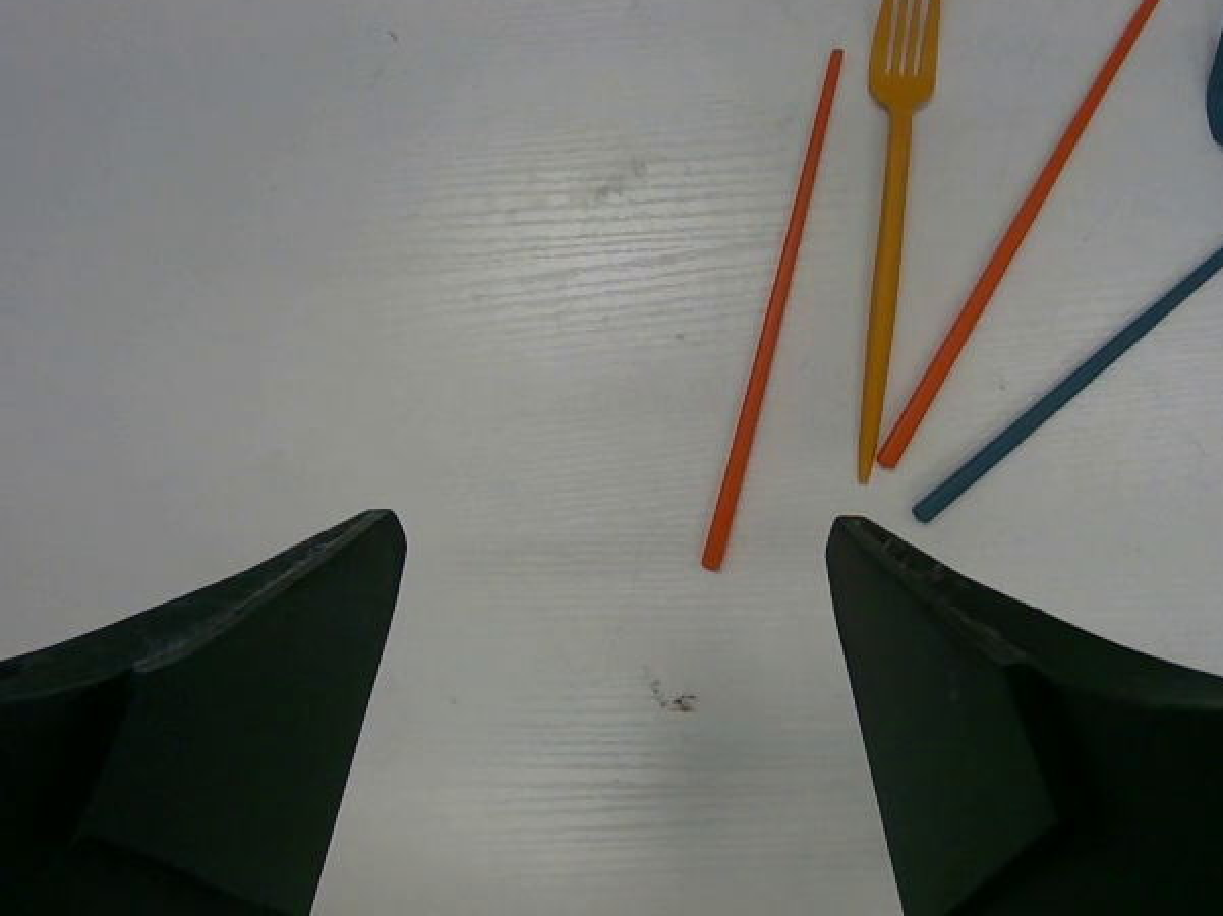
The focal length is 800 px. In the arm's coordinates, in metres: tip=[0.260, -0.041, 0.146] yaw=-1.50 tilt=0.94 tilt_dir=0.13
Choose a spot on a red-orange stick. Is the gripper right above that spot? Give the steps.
Red-orange stick: at (772, 338)
Going straight down, the gripper lands at: (662, 508)
Error right in the picture ≈ 0.038 m
Error up in the picture ≈ 0.059 m
Picture right, in the arm's axes = (cos(yaw), sin(yaw)) = (cos(-1.50), sin(-1.50)) = (0.071, -0.997)
Picture up, in the arm's axes = (-sin(yaw), cos(yaw)) = (0.997, 0.071)
Move = error right × picture right + error up × picture up = 0.038 × (0.071, -0.997) + 0.059 × (0.997, 0.071) = (0.062, -0.034) m
New position = tip + move = (0.260, -0.041) + (0.062, -0.034) = (0.322, -0.075) m
Distance to move = √(0.062² + (-0.034)²) = 0.071 m
Lined up (within 0.02 m)? 0.071 ≥ 0.02, so no
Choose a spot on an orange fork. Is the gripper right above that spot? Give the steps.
Orange fork: at (890, 184)
Going straight down, the gripper lands at: (662, 508)
Error right in the picture ≈ 0.079 m
Error up in the picture ≈ 0.113 m
Picture right, in the arm's axes = (cos(yaw), sin(yaw)) = (cos(-1.50), sin(-1.50)) = (0.071, -0.997)
Picture up, in the arm's axes = (-sin(yaw), cos(yaw)) = (0.997, 0.071)
Move = error right × picture right + error up × picture up = 0.079 × (0.071, -0.997) + 0.113 × (0.997, 0.071) = (0.118, -0.071) m
New position = tip + move = (0.260, -0.041) + (0.118, -0.071) = (0.378, -0.112) m
Distance to move = √(0.118² + (-0.071)²) = 0.138 m
Lined up (within 0.02 m)? 0.138 ≥ 0.02, so no
